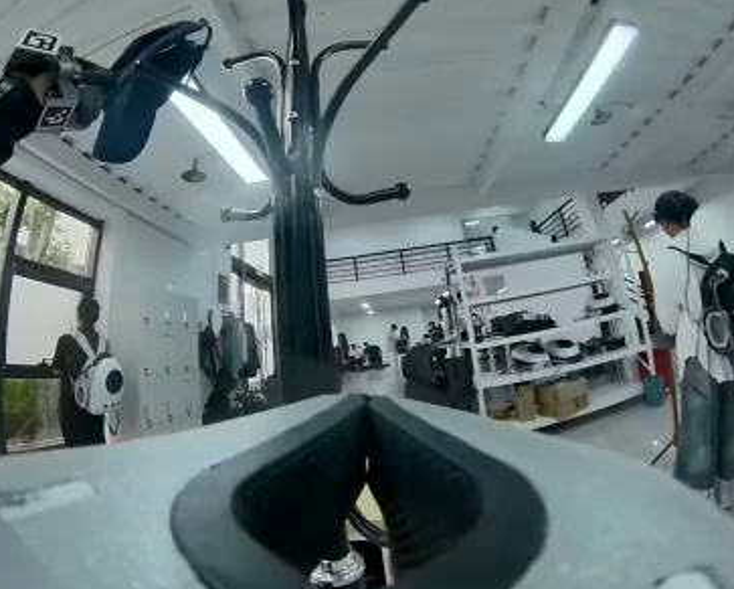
Operator: Is point <249, 31> at a shallower depth than point <124, 235>? Reply YES or NO.
Robot: YES
Operator: Is point <350, 219> at a shallower depth than point <514, 351>? Reply YES or NO.
Robot: NO
Operator: Is point <152, 430> at a shallower depth than point <516, 7>? Reply YES or NO.
Robot: NO
Operator: Estimate depth: point <482, 292>.
Robot: approx. 2.84 m
